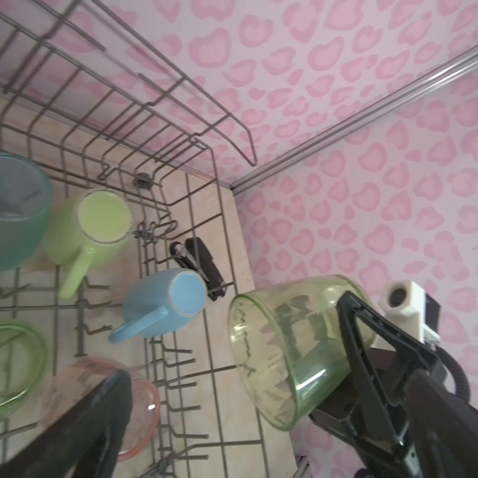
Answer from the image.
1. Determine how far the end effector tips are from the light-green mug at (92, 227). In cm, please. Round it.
26
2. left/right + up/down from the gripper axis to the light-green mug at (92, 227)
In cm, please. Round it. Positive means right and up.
(-17, -4)
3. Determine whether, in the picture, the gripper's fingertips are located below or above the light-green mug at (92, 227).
below
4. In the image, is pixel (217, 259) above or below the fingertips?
above
